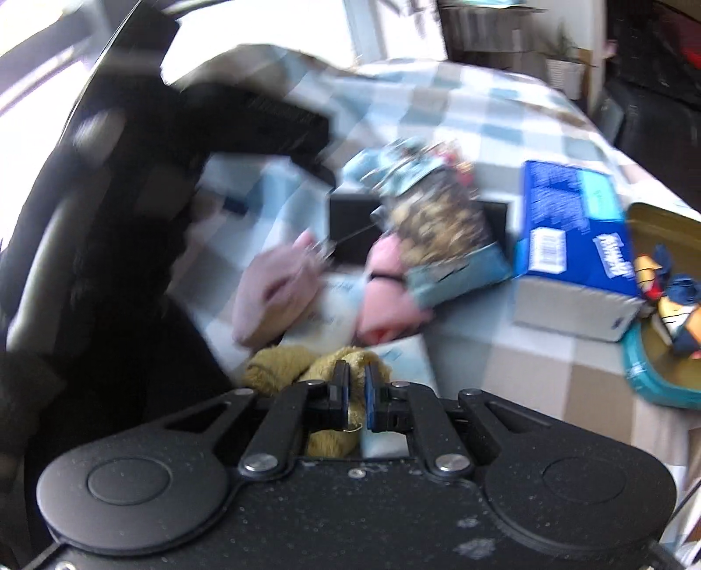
distance camera the white tissue packet at column 405, row 355
A. 203 mm
B. 119 mm
A
Give an estimate of the distance between the blue tissue pack at column 570, row 237 and the brighter pink cloth at column 386, row 311.
A. 309 mm
B. 142 mm
B
Now determine: the pale pink pouch at column 276, row 294 or point column 450, row 144, which is farther from the camera?
A. point column 450, row 144
B. the pale pink pouch at column 276, row 294
A
distance from camera to point column 221, row 272?
A. 1237 mm
B. 323 mm
C. 632 mm
D. 165 mm
B
What's the distance to point column 336, row 28 from the camera position?
A. 1578 mm
B. 1099 mm
B
The blue tissue pack at column 570, row 237 — depth?
A. 127 mm
B. 288 mm
C. 192 mm
C
Looking at this photo, what's the depth of the brighter pink cloth at column 386, row 311?
A. 118 mm
B. 223 mm
B
Out of point column 553, row 45 and point column 217, row 124, which is closer in?
A. point column 217, row 124
B. point column 553, row 45
A
